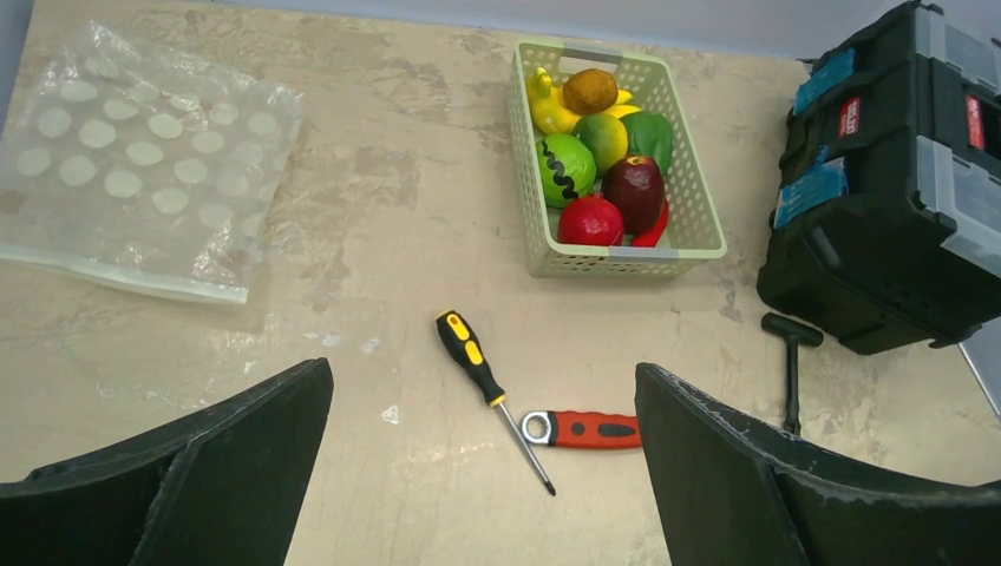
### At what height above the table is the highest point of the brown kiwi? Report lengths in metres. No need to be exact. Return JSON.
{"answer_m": 0.08}

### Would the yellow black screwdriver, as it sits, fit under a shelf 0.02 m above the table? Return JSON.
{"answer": false}

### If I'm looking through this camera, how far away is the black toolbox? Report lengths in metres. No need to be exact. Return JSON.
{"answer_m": 0.48}

